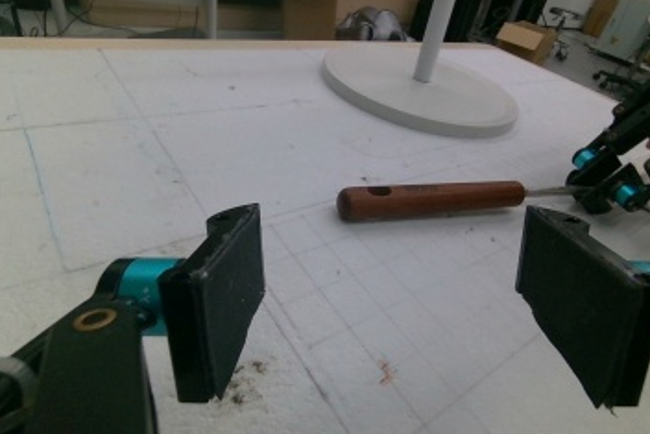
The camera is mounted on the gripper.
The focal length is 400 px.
Quick check: width of the brown handle? Roughly is fine. Answer in a sentence.
=> The brown handle is roughly 18 mm across.
the depth at the brown handle? Roughly is fine. Answer in a sentence.
=> The depth of the brown handle is 231 mm.
